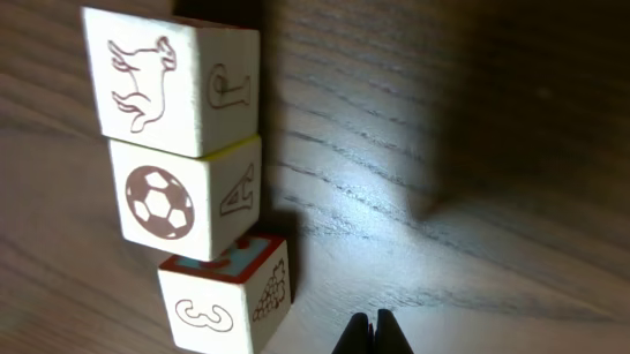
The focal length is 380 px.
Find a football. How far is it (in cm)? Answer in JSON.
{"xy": [157, 196], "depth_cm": 9.8}
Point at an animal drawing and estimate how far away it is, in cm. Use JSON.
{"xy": [144, 63], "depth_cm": 8.4}
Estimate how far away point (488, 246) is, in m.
0.113
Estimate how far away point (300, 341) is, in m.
0.149
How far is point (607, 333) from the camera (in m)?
0.115
